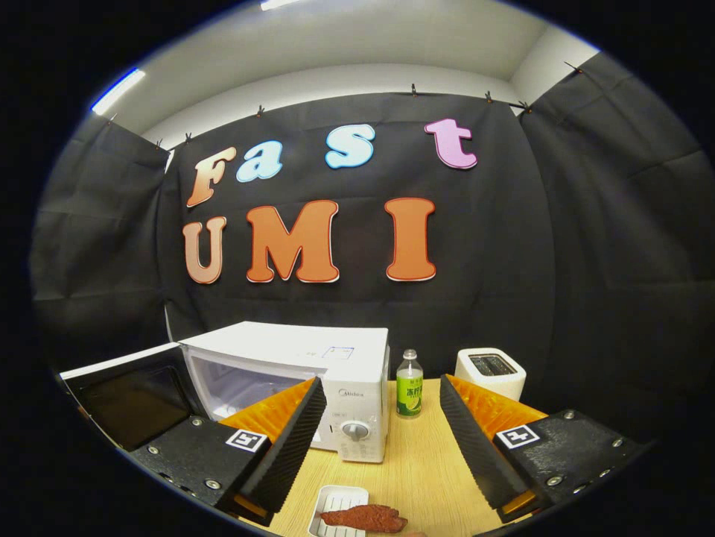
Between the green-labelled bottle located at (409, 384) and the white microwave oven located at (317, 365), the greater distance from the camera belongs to the green-labelled bottle.
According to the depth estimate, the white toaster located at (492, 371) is 36.4 centimetres from the camera.
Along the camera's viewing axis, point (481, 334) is 67.1 centimetres out.
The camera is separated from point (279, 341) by 44.9 centimetres.
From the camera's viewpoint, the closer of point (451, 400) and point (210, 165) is point (451, 400).
